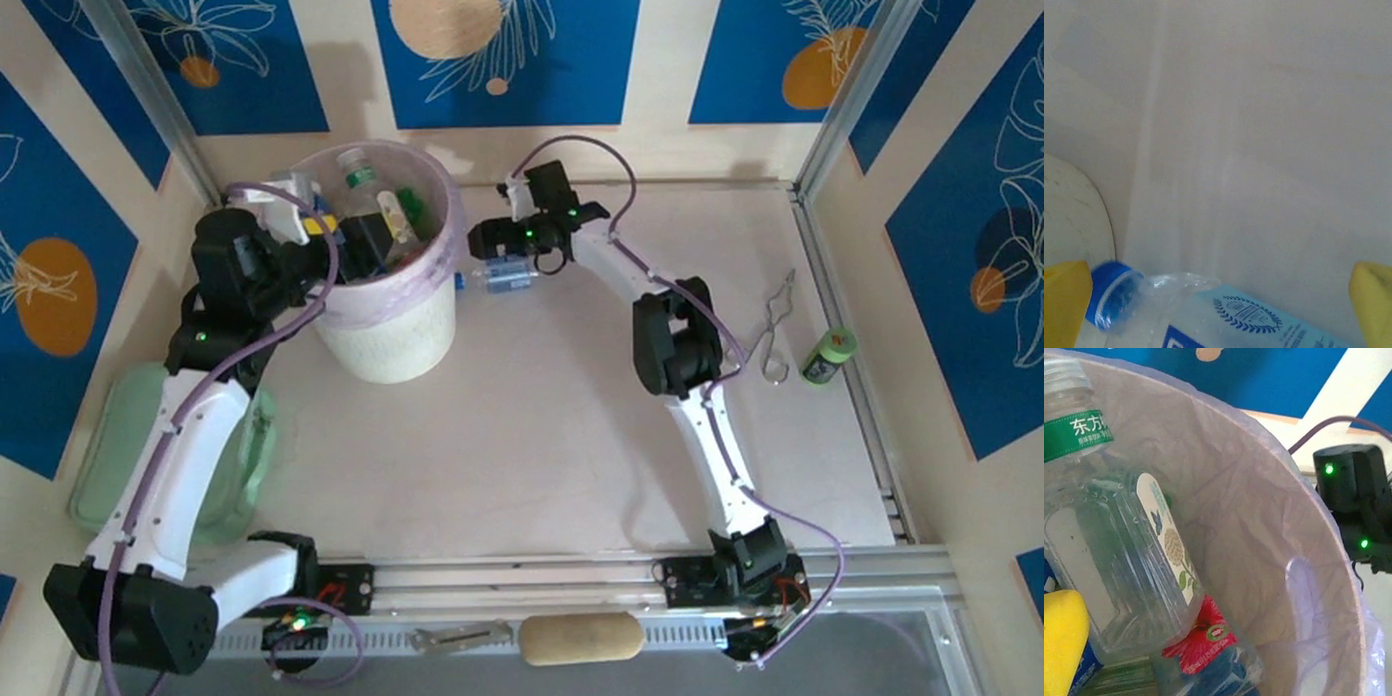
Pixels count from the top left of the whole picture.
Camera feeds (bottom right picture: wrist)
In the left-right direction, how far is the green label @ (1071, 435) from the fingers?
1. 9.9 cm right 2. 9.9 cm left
2
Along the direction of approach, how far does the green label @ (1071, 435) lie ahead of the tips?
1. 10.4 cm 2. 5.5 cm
1
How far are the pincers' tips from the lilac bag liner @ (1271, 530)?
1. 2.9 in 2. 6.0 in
2
